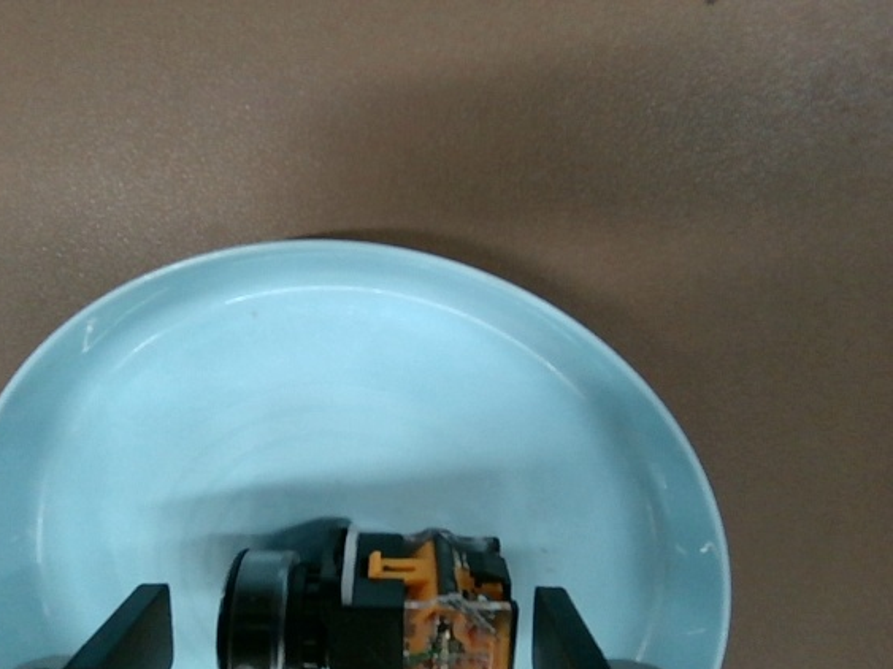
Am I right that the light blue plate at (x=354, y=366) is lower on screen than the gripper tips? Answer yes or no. No.
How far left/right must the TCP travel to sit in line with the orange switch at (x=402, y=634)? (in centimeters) Close to 1.3 cm to the right.
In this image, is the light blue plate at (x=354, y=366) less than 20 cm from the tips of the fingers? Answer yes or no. Yes.
